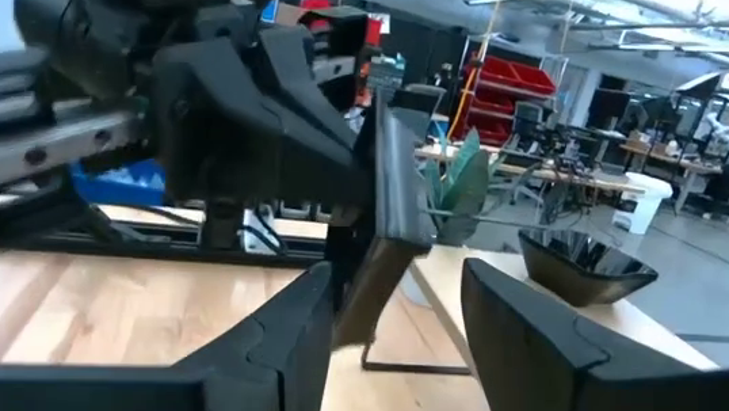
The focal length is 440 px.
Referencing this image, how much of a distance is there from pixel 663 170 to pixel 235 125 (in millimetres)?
6107

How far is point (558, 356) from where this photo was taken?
6.4cm

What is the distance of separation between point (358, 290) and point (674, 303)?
373.7 centimetres

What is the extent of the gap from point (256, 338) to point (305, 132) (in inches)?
3.50

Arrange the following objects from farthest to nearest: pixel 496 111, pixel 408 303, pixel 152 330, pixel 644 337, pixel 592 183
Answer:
pixel 496 111 → pixel 592 183 → pixel 408 303 → pixel 152 330 → pixel 644 337

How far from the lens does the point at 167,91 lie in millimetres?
136

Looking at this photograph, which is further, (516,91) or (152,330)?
(516,91)

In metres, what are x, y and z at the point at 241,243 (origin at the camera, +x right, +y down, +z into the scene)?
(-0.177, 0.054, 0.624)

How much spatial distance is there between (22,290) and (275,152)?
0.475m

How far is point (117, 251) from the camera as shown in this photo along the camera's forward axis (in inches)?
22.03

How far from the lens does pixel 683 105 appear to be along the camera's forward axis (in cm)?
498.3

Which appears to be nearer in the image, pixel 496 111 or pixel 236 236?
pixel 236 236

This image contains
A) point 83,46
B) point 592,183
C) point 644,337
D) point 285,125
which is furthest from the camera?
point 592,183

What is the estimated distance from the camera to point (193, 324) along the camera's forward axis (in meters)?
0.469

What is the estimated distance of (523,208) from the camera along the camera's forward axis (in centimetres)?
394.7

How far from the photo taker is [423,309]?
0.607 m

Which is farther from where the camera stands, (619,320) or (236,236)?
(236,236)

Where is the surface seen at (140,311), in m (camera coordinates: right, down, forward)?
(-0.247, 0.116, 0.471)

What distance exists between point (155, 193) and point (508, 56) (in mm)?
4418

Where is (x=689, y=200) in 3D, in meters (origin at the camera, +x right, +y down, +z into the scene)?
(3.807, -0.066, 5.199)

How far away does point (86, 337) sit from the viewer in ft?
1.363

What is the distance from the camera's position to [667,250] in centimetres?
426.6
